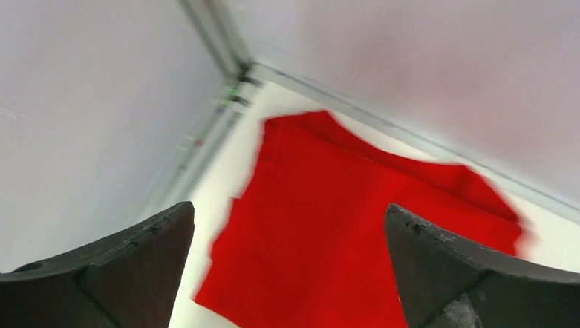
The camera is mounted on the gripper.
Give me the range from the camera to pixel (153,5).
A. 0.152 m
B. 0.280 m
B
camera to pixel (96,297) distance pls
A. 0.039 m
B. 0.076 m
B
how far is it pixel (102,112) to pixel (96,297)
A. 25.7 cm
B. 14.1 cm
A
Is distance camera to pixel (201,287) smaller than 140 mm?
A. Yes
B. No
B
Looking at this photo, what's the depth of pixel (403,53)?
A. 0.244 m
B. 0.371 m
A
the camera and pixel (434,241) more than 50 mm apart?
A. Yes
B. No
A
